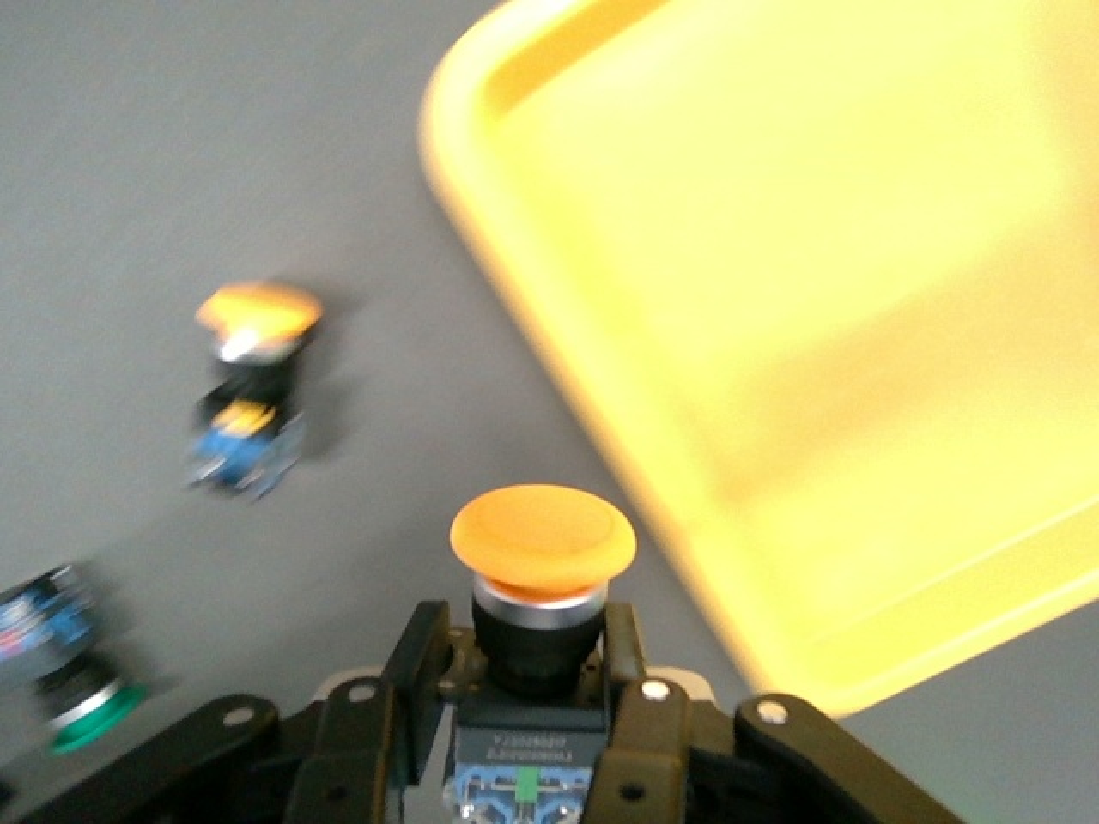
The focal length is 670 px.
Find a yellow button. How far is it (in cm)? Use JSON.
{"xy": [543, 541], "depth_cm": 13.4}
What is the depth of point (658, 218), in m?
0.264
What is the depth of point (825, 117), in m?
0.254
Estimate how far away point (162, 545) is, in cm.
31.1
